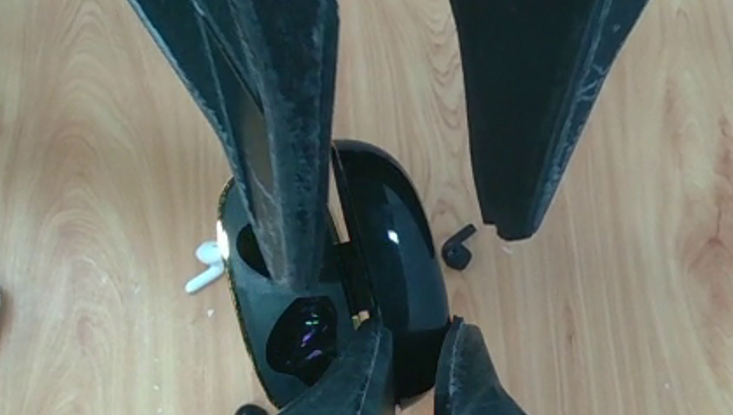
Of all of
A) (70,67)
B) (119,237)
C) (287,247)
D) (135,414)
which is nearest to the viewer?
(287,247)

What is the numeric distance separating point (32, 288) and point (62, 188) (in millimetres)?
57

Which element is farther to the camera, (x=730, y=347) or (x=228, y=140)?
(x=730, y=347)

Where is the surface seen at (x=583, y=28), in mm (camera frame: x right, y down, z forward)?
(34, -28, 117)

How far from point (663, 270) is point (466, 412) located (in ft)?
1.31

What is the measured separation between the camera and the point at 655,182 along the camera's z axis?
0.47m

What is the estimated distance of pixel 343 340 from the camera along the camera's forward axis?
5.74 inches

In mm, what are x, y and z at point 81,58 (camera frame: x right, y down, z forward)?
(-162, -84, 454)

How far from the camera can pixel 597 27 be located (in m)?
0.12

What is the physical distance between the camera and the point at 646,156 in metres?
0.48

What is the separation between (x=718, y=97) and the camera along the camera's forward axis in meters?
0.50

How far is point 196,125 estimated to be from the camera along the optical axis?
1.474ft

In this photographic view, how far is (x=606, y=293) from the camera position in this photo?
1.458 feet

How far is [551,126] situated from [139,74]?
370 millimetres

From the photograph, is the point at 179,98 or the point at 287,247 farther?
the point at 179,98

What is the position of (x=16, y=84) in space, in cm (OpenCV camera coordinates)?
(-19.4, -6.8, 44.4)

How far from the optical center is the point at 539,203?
0.14 meters

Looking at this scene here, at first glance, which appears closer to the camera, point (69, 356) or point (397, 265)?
point (397, 265)

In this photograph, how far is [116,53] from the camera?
457 millimetres

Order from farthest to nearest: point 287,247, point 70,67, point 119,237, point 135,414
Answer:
point 70,67
point 119,237
point 135,414
point 287,247

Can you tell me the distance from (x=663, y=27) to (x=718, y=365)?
233 millimetres

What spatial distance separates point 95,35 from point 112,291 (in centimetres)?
15.3
